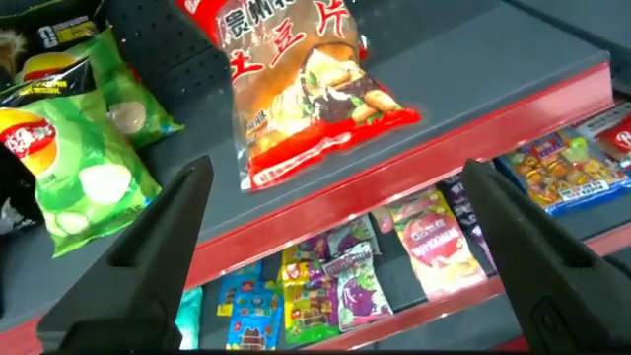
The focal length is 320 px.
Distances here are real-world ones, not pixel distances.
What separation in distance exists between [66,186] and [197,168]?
313 millimetres

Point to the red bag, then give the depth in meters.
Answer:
(307, 89), 0.294 meters

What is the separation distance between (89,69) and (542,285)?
43.3 centimetres

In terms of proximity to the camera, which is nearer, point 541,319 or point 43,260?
point 541,319

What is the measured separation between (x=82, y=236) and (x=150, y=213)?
364 millimetres

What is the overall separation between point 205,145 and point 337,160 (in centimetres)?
19.6

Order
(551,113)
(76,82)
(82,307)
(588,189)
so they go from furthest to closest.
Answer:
(588,189), (76,82), (551,113), (82,307)

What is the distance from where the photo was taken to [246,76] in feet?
1.084

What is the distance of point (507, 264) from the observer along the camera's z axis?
100mm

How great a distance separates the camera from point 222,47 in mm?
342

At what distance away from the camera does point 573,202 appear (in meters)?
0.573

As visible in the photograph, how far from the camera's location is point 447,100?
0.301m

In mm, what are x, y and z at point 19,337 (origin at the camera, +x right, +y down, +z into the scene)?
(-320, 164, 357)

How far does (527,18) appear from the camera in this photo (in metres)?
0.331

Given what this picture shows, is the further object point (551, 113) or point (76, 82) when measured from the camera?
point (76, 82)

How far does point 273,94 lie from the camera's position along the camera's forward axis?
30.9cm

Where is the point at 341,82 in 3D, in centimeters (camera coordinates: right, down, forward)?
(2.4, -9.1, 28.8)

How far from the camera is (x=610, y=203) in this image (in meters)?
0.572
